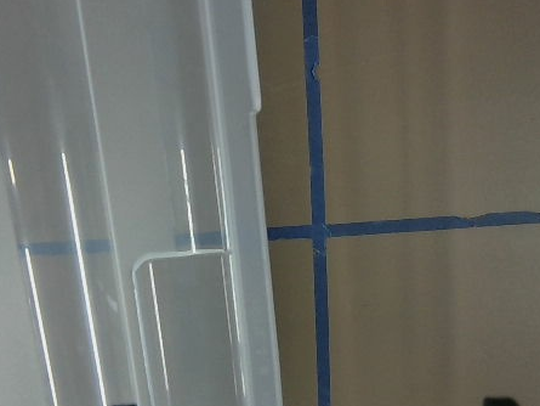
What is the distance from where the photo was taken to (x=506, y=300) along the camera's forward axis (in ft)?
1.429

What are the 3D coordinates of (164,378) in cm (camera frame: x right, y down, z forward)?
(-8.2, 13.6, 43.5)

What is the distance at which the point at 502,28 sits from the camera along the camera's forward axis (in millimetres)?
393

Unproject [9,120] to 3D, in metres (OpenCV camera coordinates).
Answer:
(-0.181, -0.057, 0.389)

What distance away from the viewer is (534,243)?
42.7cm

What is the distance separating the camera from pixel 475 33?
15.48 inches

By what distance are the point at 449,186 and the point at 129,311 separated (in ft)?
0.842

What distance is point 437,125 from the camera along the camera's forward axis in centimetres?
40.5

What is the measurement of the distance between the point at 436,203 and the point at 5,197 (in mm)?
312

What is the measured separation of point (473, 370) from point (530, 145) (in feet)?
0.595

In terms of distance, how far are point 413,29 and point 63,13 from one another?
0.783 ft

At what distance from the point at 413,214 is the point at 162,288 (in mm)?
196

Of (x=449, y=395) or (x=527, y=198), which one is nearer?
(x=527, y=198)

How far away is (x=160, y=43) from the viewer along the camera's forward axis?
0.384 metres

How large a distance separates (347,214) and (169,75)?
162 mm

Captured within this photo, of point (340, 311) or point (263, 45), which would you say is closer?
point (263, 45)

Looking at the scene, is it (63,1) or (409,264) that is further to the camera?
(409,264)

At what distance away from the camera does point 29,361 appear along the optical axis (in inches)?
16.76

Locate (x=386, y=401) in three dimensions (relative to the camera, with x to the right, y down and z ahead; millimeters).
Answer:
(93, 159, 448)

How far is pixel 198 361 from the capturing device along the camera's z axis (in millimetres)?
433

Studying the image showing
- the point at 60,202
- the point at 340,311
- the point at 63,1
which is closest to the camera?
the point at 63,1

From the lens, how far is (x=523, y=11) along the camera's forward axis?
1.285 ft

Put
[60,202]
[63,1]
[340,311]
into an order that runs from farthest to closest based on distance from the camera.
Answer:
[340,311]
[60,202]
[63,1]
